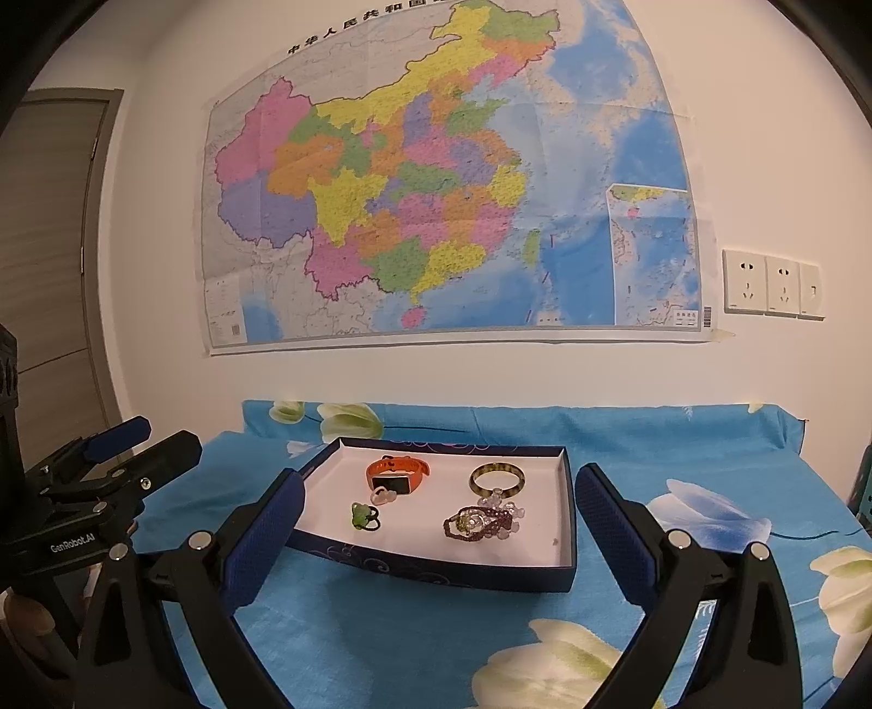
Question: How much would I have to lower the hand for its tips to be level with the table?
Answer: 15.0 cm.

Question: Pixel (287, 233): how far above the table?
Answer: 33.1 cm.

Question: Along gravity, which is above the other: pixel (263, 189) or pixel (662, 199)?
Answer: Pixel (263, 189).

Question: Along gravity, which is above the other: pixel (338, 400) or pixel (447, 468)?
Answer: Pixel (338, 400).

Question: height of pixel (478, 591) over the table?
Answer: 0.0 cm.

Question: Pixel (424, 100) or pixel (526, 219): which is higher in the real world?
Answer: Pixel (424, 100).

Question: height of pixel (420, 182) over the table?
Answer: 35.8 cm.

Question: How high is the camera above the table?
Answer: 22.3 cm.

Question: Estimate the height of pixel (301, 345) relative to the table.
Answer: 13.5 cm.

